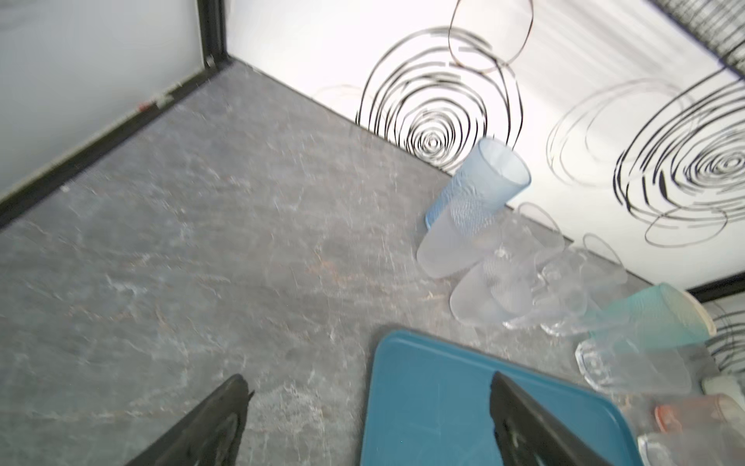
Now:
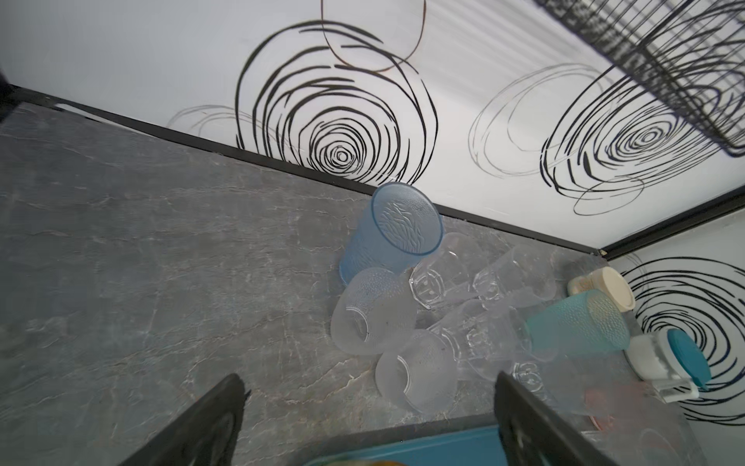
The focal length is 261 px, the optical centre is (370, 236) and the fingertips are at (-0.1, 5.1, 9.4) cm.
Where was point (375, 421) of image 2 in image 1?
[449, 333]
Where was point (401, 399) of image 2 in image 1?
[473, 323]
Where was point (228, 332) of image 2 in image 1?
[345, 229]
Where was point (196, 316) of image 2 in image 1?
[325, 211]
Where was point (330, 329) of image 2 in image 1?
[416, 255]
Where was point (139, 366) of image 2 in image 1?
[289, 226]
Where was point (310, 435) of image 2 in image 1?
[397, 319]
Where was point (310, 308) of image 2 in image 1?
[402, 235]
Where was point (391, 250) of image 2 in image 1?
[492, 177]
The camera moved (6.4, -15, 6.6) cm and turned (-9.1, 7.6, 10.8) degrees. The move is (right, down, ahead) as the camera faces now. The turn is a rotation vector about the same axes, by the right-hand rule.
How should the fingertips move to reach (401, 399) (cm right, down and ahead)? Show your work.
Match in image 1: (473, 323)
Lens distortion: small
With the camera's turn undone = (473, 323) rotated by (9.1, -7.6, -10.8) degrees = (442, 260)
Parallax in y = 260 - 399 = -139 px
Pixels from centre = 260 - 236 = 24 px
Depth = (focal length · move down - pixels from centre · move ahead) / parallax = (261 · (-15) - 24 · 6.6) / (-139) = (-3915 - 158.4) / (-139) = -4073.4 / (-139) = 29.3 cm
Right of the camera ≈ 3.5 cm
Down from the camera ≈ 17.0 cm
From the fingertips = (right, down, depth) - fingertips = (3.5, 17.0, 29.3) - (-0.1, 5.1, 9.4) = (3.6, 11.9, 19.9) cm
Is that point where the fingertips would close? no
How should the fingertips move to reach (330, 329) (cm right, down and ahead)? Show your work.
Match in image 1: (416, 255)
Lens distortion: small
With the camera's turn undone = (416, 255) rotated by (9.1, -7.6, -10.8) degrees = (380, 208)
Parallax in y = 208 - 329 = -121 px
Pixels from centre = 208 - 236 = -28 px
Depth = (focal length · move down - pixels from centre · move ahead) / parallax = (261 · (-15) - (-28) · 6.6) / (-121) = (-3915 - (-184.8)) / (-121) = -3730.2 / (-121) = 30.8 cm
Right of the camera ≈ -4.7 cm
Down from the camera ≈ 10.2 cm
From the fingertips = (right, down, depth) - fingertips = (-4.7, 10.2, 30.8) - (-0.1, 5.1, 9.4) = (-4.6, 5.1, 21.4) cm
Is that point where the fingertips would close? no
